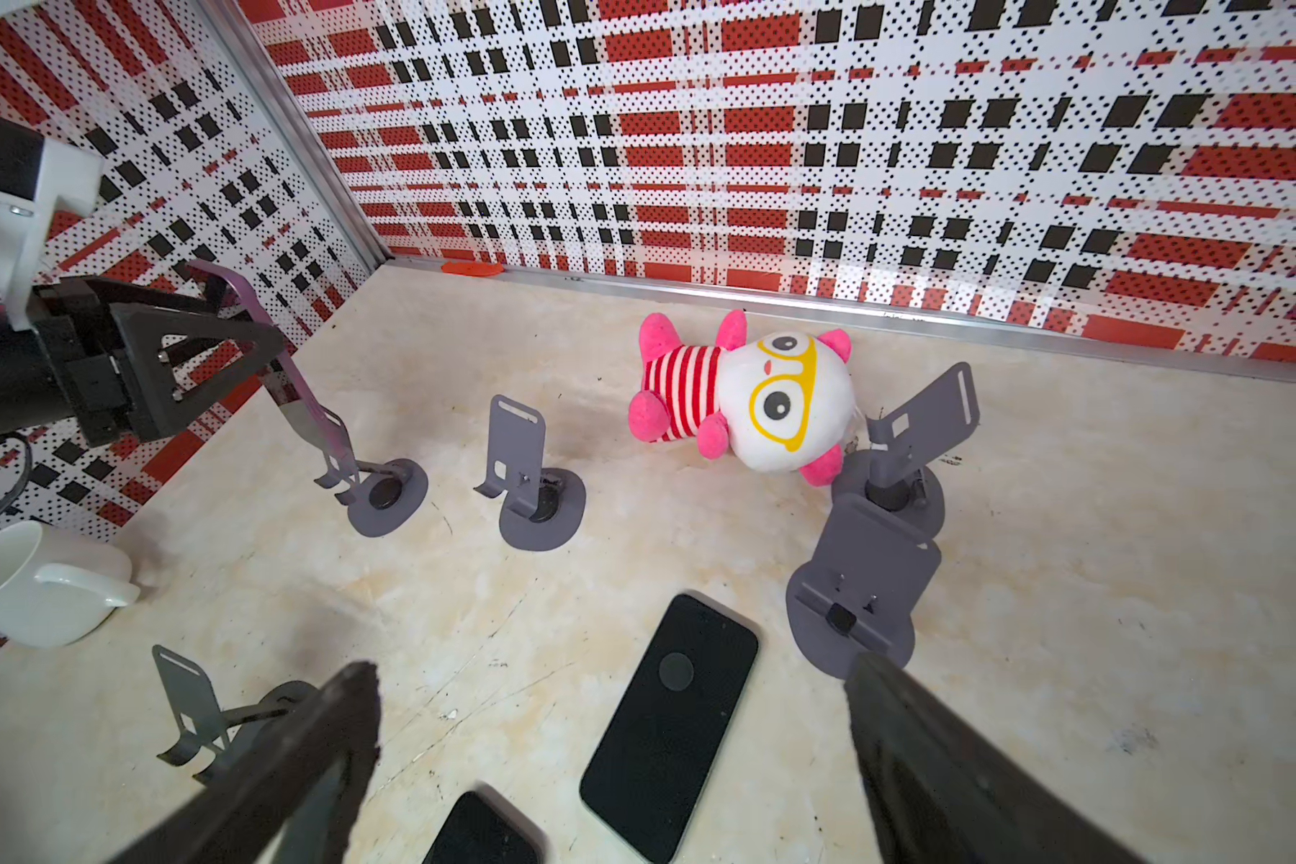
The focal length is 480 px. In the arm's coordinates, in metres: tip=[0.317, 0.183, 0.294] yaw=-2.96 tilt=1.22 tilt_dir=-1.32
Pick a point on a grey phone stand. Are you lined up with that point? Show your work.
Grey phone stand: at (520, 430)
Spot straight below the gripper: (697, 834)
Error right in the image ≈ -0.103 m
Error up in the image ≈ 0.230 m
Image right, in the arm's axes = (cos(yaw), sin(yaw)) = (cos(-2.96), sin(-2.96)) = (-0.984, -0.181)
Image up, in the arm's axes = (-sin(yaw), cos(yaw)) = (0.181, -0.984)
Move = error right × image right + error up × image up = -0.103 × (-0.984, -0.181) + 0.230 × (0.181, -0.984) = (0.143, -0.208) m
New position = tip + move = (0.317, 0.183) + (0.143, -0.208) = (0.460, -0.025) m
Length of the move = √(0.143² + (-0.208)²) = 0.252 m
Lined up (within 0.02 m)? 0.252 ≥ 0.02, so no
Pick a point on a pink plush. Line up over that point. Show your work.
Pink plush: at (823, 469)
Spot straight below the gripper: (697, 834)
Error right in the image ≈ 0.130 m
Error up in the image ≈ 0.209 m
Image right, in the arm's axes = (cos(yaw), sin(yaw)) = (cos(-2.96), sin(-2.96)) = (-0.984, -0.181)
Image up, in the arm's axes = (-sin(yaw), cos(yaw)) = (0.181, -0.984)
Move = error right × image right + error up × image up = 0.130 × (-0.984, -0.181) + 0.209 × (0.181, -0.984) = (-0.090, -0.229) m
New position = tip + move = (0.317, 0.183) + (-0.090, -0.229) = (0.227, -0.046) m
Length of the move = √((-0.090)² + (-0.229)²) = 0.246 m
Lined up to begin with (within 0.02 m)? 0.246 ≥ 0.02, so no
